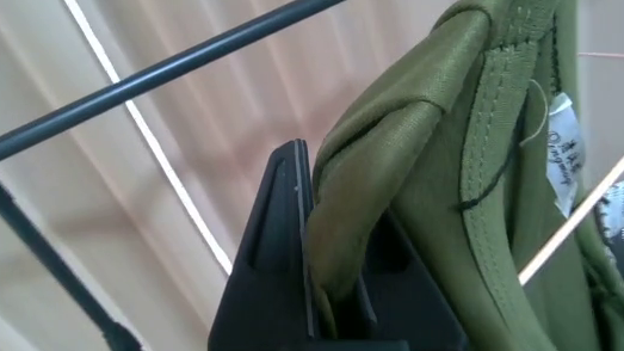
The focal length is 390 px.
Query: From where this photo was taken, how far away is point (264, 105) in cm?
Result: I'd estimate 69.5 cm.
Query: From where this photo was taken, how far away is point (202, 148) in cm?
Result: I'd estimate 69.4 cm.
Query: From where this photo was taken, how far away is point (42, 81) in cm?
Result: I'd estimate 58.2 cm.
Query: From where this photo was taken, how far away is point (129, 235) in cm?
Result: I'd estimate 73.4 cm.
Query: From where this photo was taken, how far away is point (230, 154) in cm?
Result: I'd estimate 72.4 cm.
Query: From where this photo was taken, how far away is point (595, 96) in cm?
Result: I'd estimate 100.4 cm.
